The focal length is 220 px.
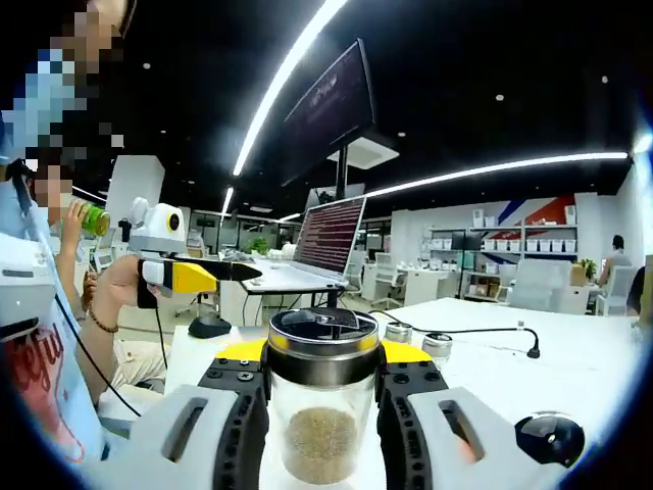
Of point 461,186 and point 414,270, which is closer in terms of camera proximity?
point 414,270

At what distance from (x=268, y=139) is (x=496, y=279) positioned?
18.061ft

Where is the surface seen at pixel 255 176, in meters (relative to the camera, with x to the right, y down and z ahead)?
(-1.629, -1.627, 4.757)

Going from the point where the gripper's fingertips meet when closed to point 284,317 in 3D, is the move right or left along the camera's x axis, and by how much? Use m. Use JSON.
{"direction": "left", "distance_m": 0.032}

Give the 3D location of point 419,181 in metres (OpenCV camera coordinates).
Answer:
(1.902, -1.265, 3.868)

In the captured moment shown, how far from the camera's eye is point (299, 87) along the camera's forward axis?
1978mm

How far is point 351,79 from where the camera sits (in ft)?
1.59

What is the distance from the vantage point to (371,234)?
5761 millimetres

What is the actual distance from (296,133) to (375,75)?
1634 mm

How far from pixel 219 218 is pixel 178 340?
5630 millimetres

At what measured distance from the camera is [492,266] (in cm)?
383.9

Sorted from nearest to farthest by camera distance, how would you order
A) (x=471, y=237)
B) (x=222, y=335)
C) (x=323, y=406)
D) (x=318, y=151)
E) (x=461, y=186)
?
(x=323, y=406) → (x=222, y=335) → (x=318, y=151) → (x=471, y=237) → (x=461, y=186)

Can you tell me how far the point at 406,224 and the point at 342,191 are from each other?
550.5 centimetres

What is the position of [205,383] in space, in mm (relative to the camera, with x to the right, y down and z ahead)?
(-43, 50, 57)

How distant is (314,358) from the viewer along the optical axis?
0.257ft

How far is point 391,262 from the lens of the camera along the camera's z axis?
3.97m

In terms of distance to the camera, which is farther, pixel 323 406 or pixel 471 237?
pixel 471 237

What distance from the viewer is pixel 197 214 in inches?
204.36

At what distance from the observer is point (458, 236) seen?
340.6cm

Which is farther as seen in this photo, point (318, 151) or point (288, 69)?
point (288, 69)

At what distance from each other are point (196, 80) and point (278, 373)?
9.498 ft

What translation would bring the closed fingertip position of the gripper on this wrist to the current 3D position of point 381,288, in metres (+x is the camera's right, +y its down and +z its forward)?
(1.042, 0.756, 3.725)

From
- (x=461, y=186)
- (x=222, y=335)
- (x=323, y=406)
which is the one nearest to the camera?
(x=323, y=406)

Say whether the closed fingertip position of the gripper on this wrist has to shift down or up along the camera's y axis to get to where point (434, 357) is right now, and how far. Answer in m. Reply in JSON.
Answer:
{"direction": "down", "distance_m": 0.101}

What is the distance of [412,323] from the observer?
0.60m

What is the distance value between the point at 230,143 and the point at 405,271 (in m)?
3.82

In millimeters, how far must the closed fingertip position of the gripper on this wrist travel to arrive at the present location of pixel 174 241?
250
